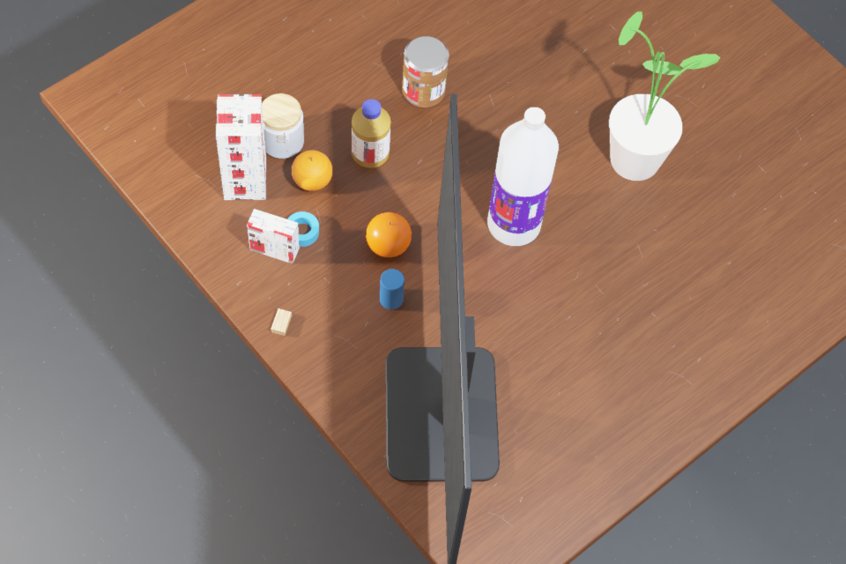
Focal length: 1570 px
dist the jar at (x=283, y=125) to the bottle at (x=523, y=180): 0.42m.
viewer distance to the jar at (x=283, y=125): 2.52m.
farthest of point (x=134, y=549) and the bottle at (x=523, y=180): Point (x=134, y=549).
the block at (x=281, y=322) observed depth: 2.45m.
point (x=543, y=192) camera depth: 2.42m.
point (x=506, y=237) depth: 2.53m.
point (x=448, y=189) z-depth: 2.19m.
